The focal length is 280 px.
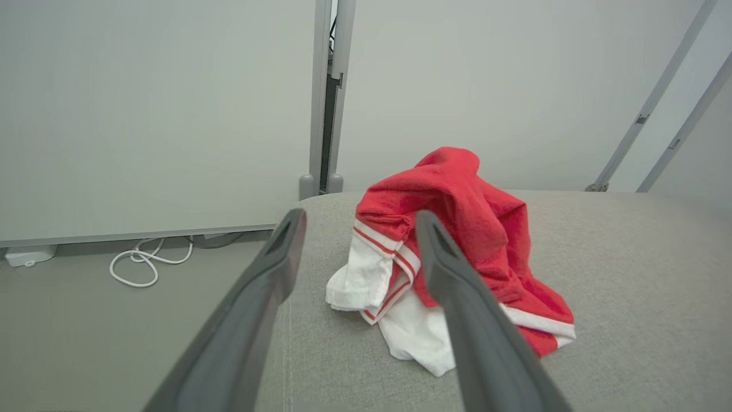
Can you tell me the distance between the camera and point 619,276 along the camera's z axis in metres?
0.365

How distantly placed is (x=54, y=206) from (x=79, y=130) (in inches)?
8.60

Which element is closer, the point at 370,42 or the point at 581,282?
the point at 581,282

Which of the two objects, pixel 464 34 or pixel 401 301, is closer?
pixel 401 301

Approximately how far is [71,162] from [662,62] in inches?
64.55

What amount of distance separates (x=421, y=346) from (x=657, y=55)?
118.3cm

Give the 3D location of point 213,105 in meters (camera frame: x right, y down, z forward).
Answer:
(-0.319, -0.208, 0.585)

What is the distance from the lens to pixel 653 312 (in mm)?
320

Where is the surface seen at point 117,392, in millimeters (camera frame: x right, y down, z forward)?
(-452, 349, 480)

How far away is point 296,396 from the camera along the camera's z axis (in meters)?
0.230

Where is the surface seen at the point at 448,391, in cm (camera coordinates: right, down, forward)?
(7.0, 15.6, 22.7)

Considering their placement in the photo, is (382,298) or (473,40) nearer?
(382,298)

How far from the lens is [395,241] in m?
0.229

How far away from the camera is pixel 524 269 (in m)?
0.263

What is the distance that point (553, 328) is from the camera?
0.817 ft

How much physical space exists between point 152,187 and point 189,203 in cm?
8.7

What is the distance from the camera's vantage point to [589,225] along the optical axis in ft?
1.551

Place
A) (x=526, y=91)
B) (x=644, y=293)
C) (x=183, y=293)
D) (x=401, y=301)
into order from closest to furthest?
(x=401, y=301), (x=644, y=293), (x=183, y=293), (x=526, y=91)

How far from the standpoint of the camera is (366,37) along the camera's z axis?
0.587 metres

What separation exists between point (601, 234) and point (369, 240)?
44.1cm

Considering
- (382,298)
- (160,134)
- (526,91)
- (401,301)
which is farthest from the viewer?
(526,91)

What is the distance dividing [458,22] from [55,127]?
870 mm

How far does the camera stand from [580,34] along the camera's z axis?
27.56 inches
